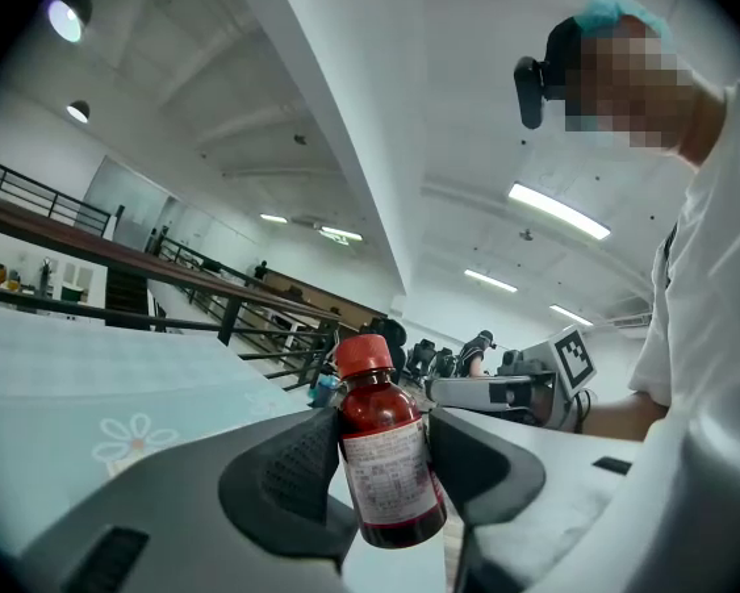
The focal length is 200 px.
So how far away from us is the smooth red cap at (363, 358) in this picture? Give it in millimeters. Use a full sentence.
The smooth red cap at (363, 358) has a depth from the camera of 96 mm.
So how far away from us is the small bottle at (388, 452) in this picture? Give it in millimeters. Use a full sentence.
The small bottle at (388, 452) has a depth from the camera of 74 mm.
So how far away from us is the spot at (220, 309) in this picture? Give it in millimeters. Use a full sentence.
The spot at (220, 309) has a depth from the camera of 3180 mm.
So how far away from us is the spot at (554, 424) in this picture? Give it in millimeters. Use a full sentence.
The spot at (554, 424) has a depth from the camera of 131 mm.
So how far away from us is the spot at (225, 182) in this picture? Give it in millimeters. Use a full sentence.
The spot at (225, 182) has a depth from the camera of 4913 mm.
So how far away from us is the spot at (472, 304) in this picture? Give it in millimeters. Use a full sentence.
The spot at (472, 304) has a depth from the camera of 4911 mm.
